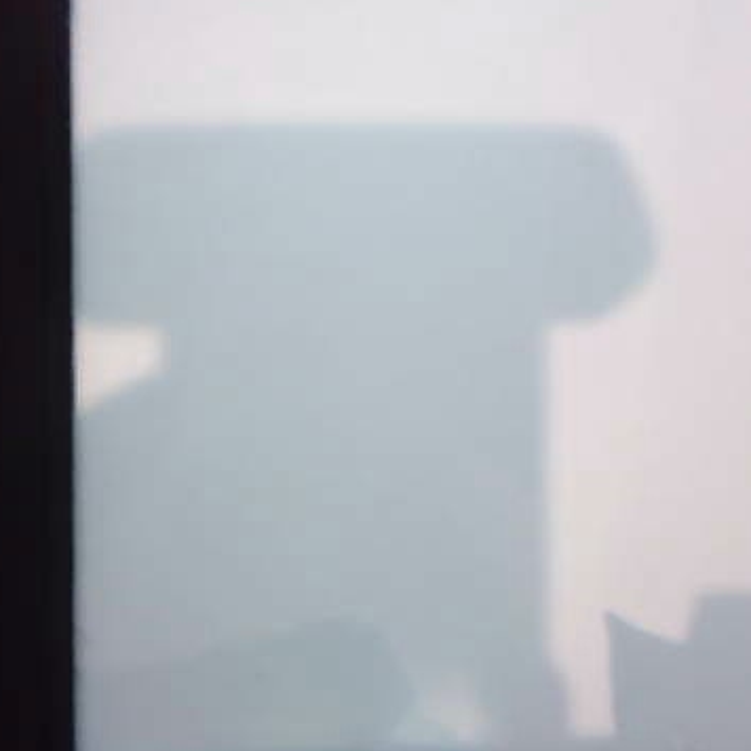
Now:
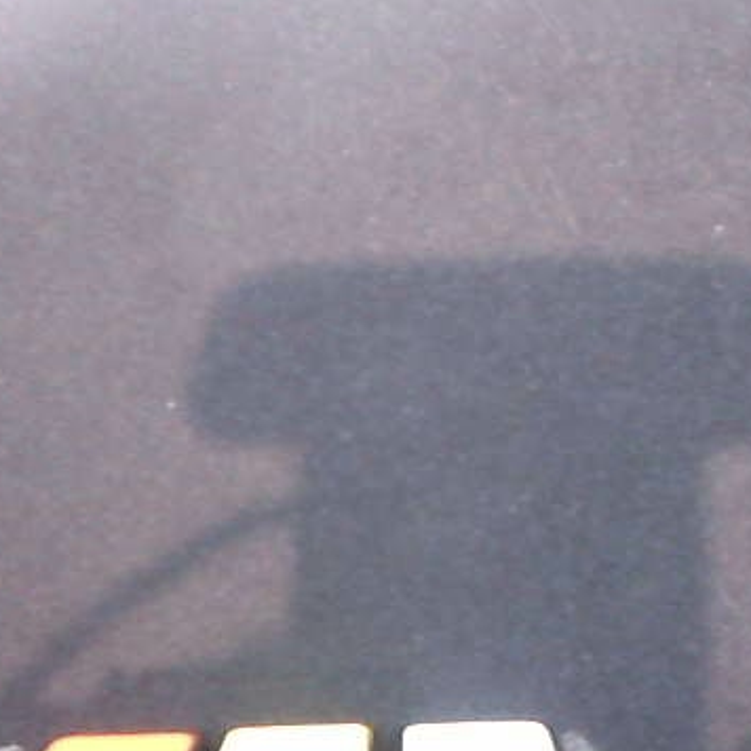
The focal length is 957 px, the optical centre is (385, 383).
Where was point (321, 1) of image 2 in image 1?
out of view
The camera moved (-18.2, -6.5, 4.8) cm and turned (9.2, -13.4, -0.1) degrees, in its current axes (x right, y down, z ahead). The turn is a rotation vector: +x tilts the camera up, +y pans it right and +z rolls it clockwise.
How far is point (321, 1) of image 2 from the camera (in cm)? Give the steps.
In image 1: out of view, so can't triangulate
Estimated depth ≈ 14.6 cm
